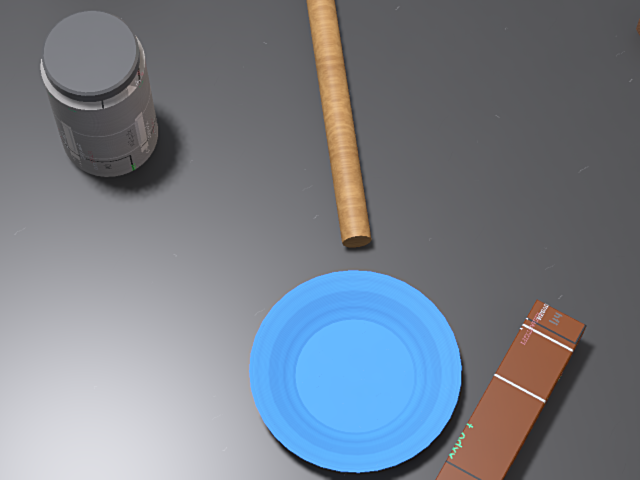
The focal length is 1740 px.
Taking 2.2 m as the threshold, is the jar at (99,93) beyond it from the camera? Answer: No.
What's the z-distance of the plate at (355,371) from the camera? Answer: 1.42 m.
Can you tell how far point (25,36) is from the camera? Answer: 1.55 m.
